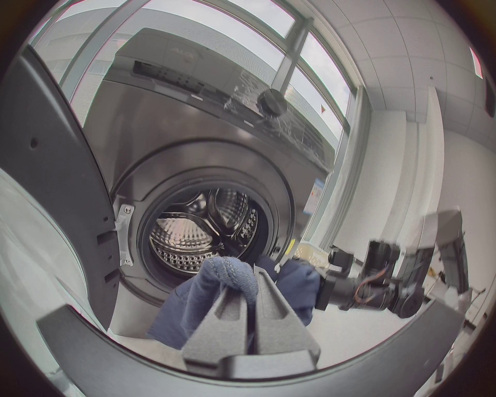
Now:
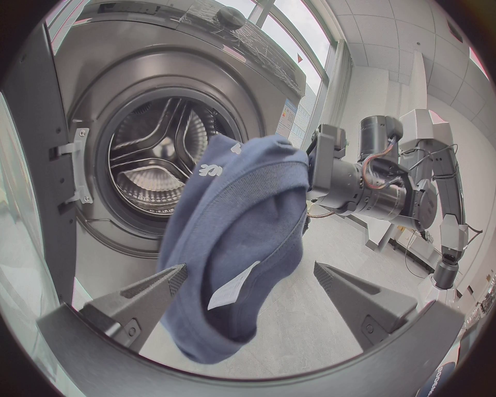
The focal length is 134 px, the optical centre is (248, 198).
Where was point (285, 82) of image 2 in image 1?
[316, 164]
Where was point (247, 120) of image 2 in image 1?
[279, 203]
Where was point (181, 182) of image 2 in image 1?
[207, 235]
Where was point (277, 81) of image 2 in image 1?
[309, 164]
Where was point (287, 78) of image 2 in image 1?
[319, 159]
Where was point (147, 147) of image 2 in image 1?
[181, 202]
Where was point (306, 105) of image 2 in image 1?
hidden
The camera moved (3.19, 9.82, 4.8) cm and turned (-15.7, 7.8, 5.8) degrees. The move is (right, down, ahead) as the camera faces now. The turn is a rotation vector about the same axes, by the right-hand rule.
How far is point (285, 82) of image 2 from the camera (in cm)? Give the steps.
In image 1: (316, 164)
Lens distortion: too large to triangulate
Depth by eye ~ 27.4 cm
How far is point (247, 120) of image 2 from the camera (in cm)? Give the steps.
In image 1: (279, 203)
Lens distortion: too large to triangulate
Depth by eye ~ 28.6 cm
